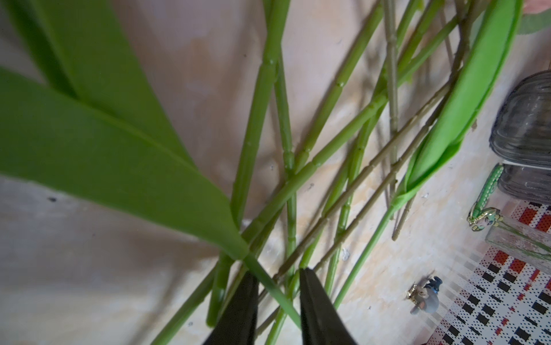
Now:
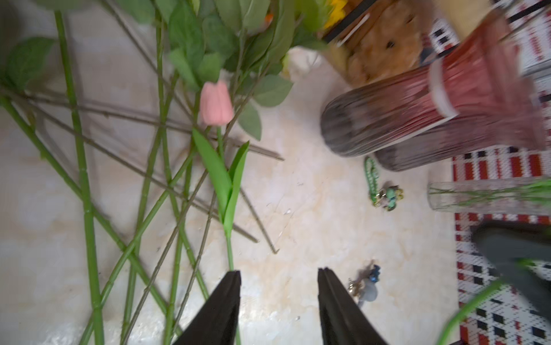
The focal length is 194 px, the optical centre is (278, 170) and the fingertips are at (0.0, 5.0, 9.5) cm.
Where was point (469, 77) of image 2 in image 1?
out of view
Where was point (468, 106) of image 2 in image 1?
out of view
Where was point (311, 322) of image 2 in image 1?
[373, 313]
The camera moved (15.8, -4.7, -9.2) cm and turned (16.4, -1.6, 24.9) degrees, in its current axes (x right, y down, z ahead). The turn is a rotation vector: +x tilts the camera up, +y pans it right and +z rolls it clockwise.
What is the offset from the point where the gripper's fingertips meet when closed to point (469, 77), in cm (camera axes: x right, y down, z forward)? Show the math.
Same point in image 1: out of view, so can't triangulate
Depth by eye ≈ 18.2 cm
Right of the camera ≈ 18.0 cm
Down from the camera ≈ -8.2 cm
From the fingertips = (right, down, depth) − fingertips = (18.0, -8.2, 18.2) − (0.0, 5.0, 9.5) = (18.0, -13.2, 8.7) cm
Would closing now pinch that exact spot? no
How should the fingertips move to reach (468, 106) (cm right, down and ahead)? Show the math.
Same point in image 1: out of view, so can't triangulate
Depth by eye ≈ 19.9 cm
Right of the camera ≈ 19.6 cm
Down from the camera ≈ -6.2 cm
From the fingertips = (right, down, depth) − fingertips = (19.6, -6.2, 19.9) − (0.0, 5.0, 9.5) = (19.6, -11.2, 10.4) cm
Would closing now pinch that exact spot? no
